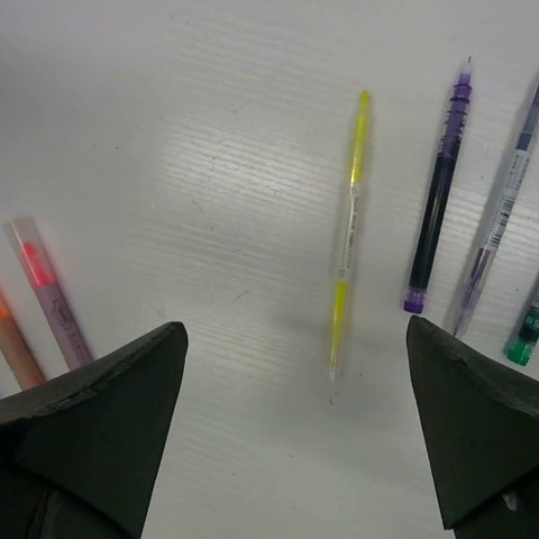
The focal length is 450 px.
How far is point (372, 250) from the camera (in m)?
0.220
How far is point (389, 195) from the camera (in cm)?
21.7
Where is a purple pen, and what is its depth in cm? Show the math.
Location: (449, 146)
Opposite edges: (411, 312), (469, 57)
Span in the image = sqrt((469 - 411)^2 + (312 - 57)^2) = 262 px
Physical span ≈ 12.3 cm
Depth = focal length * physical span / span in the image = 450 * 12.3 / 262 = 21.1 cm
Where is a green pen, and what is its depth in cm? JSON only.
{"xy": [519, 348], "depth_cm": 21.2}
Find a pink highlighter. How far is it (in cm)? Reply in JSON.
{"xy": [23, 233], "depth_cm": 24.1}
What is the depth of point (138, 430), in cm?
10.9
